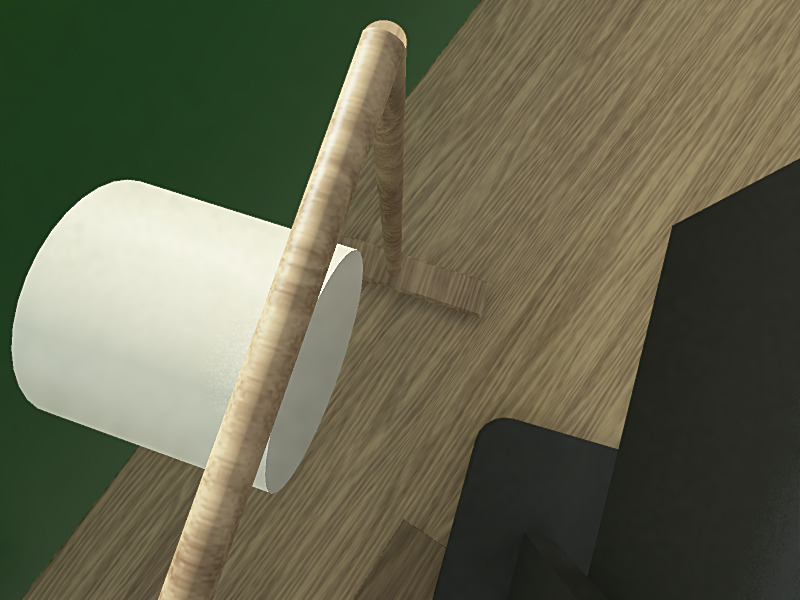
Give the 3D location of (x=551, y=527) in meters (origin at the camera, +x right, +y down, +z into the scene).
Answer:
(0.120, 0.180, 0.475)

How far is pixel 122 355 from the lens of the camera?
0.177m

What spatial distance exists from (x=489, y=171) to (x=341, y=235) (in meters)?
0.140

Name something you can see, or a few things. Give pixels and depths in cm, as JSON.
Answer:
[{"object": "mug", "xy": [171, 324], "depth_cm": 17.5}]

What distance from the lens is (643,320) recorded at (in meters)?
0.506

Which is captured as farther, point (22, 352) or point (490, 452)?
point (490, 452)

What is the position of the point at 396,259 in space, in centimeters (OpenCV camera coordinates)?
(-0.2, -2.8, 42.3)

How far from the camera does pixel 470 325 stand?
1.658 ft

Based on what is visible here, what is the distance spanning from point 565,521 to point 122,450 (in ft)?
2.579

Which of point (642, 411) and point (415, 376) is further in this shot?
point (415, 376)

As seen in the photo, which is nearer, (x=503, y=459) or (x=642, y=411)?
(x=642, y=411)

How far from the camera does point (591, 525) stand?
47.5 centimetres

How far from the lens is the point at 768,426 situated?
254 millimetres

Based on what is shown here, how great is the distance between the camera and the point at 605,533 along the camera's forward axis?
0.387m

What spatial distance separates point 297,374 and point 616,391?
383 mm

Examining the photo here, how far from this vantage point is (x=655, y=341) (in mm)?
395

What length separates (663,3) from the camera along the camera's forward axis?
53.9 centimetres

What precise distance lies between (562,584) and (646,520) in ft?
0.220
